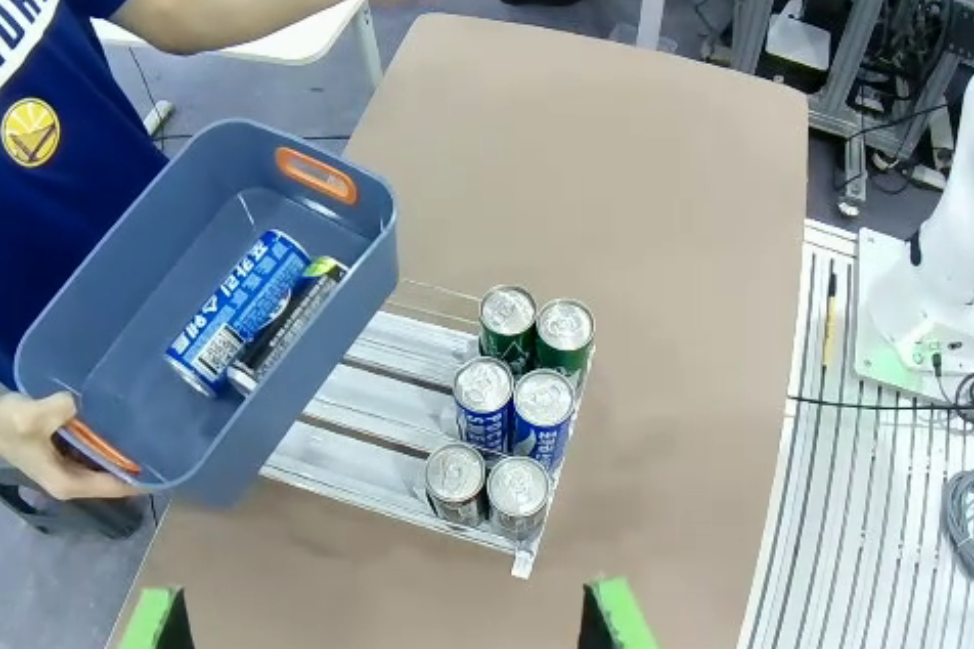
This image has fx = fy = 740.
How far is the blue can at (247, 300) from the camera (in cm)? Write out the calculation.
Actual span ≈ 14.2 cm
Edges: (186, 381), (293, 241)
Span in pixels = √((293 - 186)² + (381 - 241)²) = 176 px
Depth = focal length · actual span / span in pixels = 740 · 14.2 / 176 = 59.7 cm
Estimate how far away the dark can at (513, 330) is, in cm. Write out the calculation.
Actual span ≈ 4.5 cm
Edges: (481, 330), (533, 330)
Span in pixels = 533 - 481 = 52 px
Depth = focal length · actual span / span in pixels = 740 · 4.5 / 52 = 64.0 cm
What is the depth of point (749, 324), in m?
0.76
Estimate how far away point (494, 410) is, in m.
0.60
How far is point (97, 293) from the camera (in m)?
0.58
